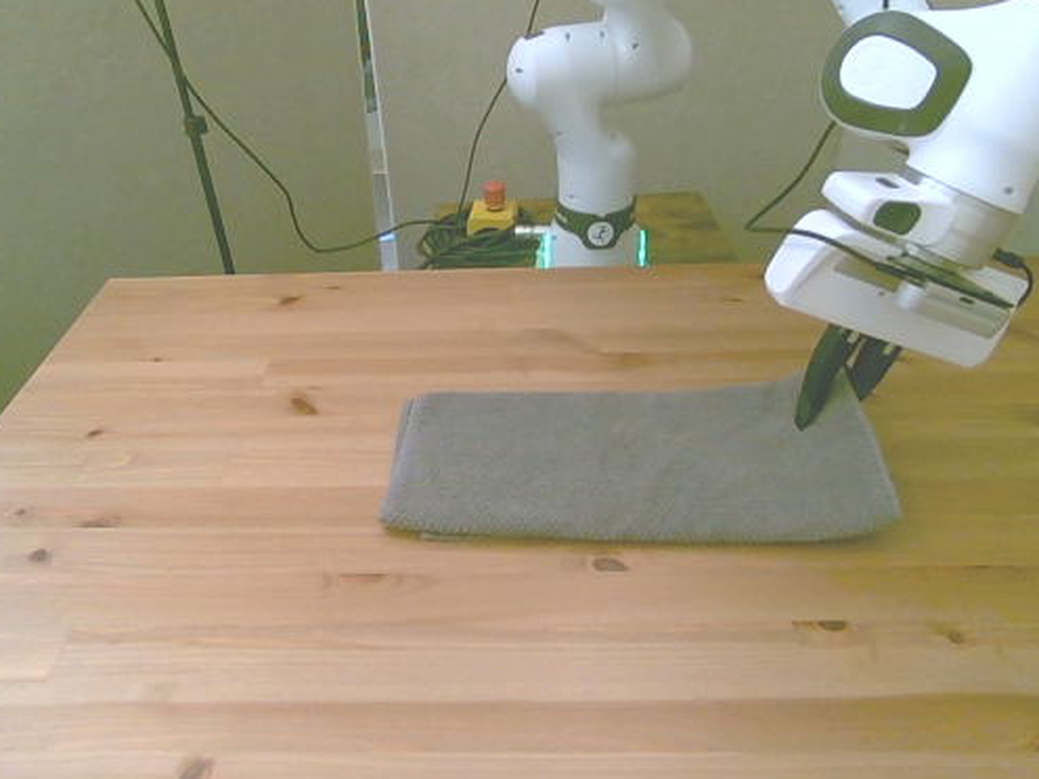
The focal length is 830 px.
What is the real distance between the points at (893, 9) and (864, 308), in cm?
22.1
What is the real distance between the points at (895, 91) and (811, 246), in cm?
12.3
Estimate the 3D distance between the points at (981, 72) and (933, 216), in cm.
10.1
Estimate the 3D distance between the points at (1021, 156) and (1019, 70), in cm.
5.7
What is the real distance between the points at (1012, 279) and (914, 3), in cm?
25.0
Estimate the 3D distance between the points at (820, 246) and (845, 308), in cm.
6.3
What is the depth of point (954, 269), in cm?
61.2
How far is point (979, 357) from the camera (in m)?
0.663
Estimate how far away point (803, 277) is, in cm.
61.5
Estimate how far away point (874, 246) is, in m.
0.602
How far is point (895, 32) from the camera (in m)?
0.590
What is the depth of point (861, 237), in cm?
59.6
